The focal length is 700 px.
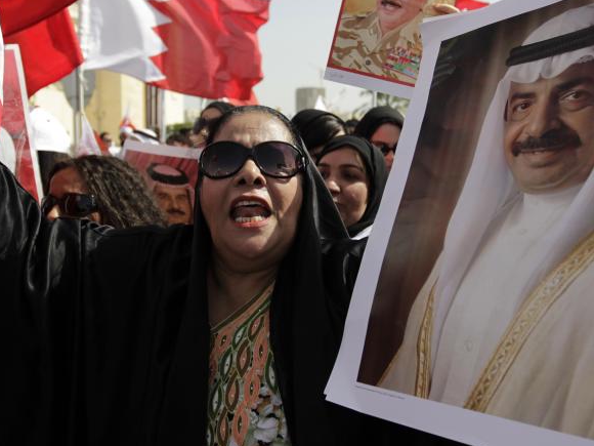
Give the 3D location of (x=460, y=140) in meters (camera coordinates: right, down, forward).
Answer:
(0.33, -0.16, 1.41)

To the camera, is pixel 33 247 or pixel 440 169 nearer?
pixel 440 169

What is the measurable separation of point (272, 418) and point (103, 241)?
675mm

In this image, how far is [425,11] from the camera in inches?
69.3

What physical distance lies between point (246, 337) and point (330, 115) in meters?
2.72

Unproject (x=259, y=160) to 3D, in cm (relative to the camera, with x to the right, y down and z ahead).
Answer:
(-9, -16, 174)

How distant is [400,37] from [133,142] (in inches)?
91.8

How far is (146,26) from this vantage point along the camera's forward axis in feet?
21.4

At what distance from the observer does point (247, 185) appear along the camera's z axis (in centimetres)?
172

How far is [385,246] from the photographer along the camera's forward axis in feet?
4.75

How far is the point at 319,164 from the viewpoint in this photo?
3367mm

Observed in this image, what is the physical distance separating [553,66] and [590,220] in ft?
1.01

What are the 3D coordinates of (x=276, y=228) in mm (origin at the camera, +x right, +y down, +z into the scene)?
(-52, 12, 1723)

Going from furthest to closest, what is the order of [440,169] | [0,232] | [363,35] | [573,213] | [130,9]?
[130,9] → [363,35] → [0,232] → [440,169] → [573,213]

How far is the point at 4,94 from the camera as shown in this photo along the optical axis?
8.00 ft

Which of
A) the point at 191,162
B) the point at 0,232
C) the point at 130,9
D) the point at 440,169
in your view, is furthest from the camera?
the point at 130,9

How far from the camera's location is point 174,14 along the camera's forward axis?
667 cm

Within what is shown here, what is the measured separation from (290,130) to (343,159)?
4.39 feet

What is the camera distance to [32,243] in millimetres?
1759

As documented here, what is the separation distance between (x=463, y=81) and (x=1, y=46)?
1166 mm

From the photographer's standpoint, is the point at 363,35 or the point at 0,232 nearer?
the point at 0,232

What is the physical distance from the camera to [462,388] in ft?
3.93

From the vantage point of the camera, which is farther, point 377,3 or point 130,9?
point 130,9
